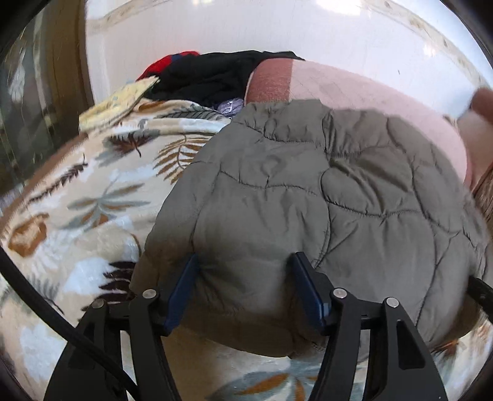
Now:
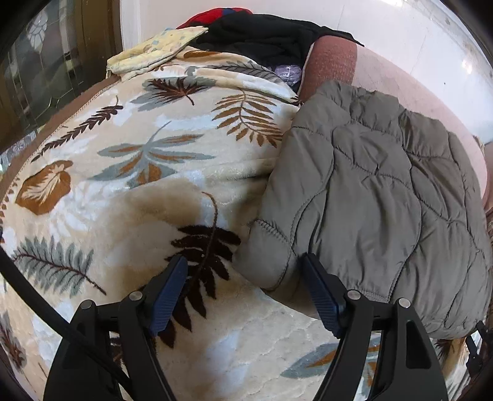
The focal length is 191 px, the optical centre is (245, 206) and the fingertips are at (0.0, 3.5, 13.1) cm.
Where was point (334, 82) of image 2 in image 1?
[251, 105]
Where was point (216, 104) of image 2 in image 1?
[158, 153]
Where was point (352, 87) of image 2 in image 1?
[268, 104]
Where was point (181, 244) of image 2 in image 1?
[112, 276]
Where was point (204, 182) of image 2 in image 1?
[131, 225]
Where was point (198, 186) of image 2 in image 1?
[127, 228]
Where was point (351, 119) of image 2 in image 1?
[262, 138]
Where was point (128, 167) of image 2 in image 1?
[86, 218]
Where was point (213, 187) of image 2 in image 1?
[139, 228]
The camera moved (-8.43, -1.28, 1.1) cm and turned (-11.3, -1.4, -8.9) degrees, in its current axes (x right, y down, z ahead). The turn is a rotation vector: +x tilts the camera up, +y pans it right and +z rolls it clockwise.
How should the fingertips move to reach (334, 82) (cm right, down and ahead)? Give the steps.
Same point in image 1: (251, 105)
Lens distortion: too large to triangulate
Estimated depth ≈ 20.7 cm
Right of the camera ≈ 12.7 cm
Down from the camera ≈ -17.8 cm
Offset = (right, down, depth) - fingertips = (12.7, -17.8, 20.7) - (0.0, 3.5, 13.1) = (12.7, -21.3, 7.6) cm
Between the fingers? no
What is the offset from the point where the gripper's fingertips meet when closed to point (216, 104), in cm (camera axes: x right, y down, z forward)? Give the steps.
Same point in image 1: (158, 153)
Lens distortion: too large to triangulate
Estimated depth ≈ 28.8 cm
Right of the camera ≈ -5.0 cm
Down from the camera ≈ -17.4 cm
Offset = (right, down, depth) - fingertips = (-5.0, -17.4, 28.8) - (0.0, 3.5, 13.1) = (-5.0, -20.9, 15.7) cm
Between the fingers? no
